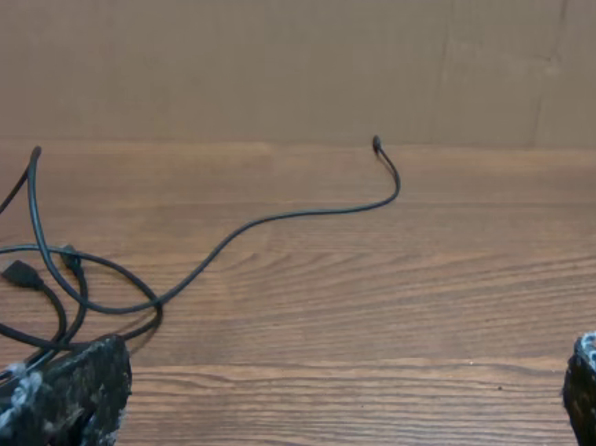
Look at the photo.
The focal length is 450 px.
Is the small plug at (x=17, y=271) to the gripper's left or to its right?
Left
How far is the small plug at (x=17, y=271) in front of your fingers, counting only the gripper's forward direction (cm)?
About 22.3cm
